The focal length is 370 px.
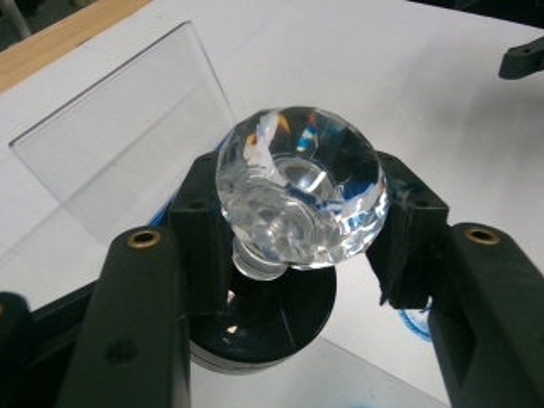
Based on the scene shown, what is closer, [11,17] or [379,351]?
[379,351]

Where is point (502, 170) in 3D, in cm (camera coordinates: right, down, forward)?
(18.4, -2.6, 29.1)

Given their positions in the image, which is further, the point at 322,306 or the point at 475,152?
the point at 475,152

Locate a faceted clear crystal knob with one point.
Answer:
(301,192)

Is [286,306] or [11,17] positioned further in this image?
[11,17]

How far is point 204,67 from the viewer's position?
262 mm

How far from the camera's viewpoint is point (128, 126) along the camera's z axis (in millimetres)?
220

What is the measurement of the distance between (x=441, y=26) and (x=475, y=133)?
0.19 metres

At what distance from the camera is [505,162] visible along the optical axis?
0.971 feet

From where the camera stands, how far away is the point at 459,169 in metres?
0.29

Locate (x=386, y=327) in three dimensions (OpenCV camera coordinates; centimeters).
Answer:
(6.6, 7.1, 21.1)

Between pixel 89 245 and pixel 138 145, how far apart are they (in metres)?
0.07

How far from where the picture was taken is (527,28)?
17.35 inches

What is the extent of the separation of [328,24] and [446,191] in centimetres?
26.2

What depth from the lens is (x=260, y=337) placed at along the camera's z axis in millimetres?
97

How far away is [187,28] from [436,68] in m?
0.27

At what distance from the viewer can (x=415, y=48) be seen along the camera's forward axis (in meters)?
0.40

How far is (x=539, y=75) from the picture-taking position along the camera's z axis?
0.38 meters
